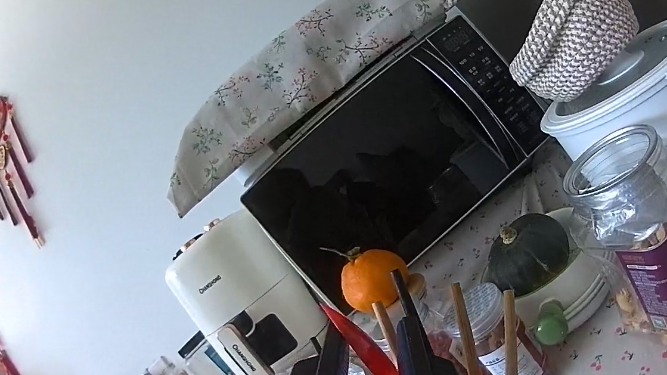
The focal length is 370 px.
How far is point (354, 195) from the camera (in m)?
0.520
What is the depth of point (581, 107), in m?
0.306
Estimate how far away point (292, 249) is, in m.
0.523
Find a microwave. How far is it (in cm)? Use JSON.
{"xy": [428, 132], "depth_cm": 51.1}
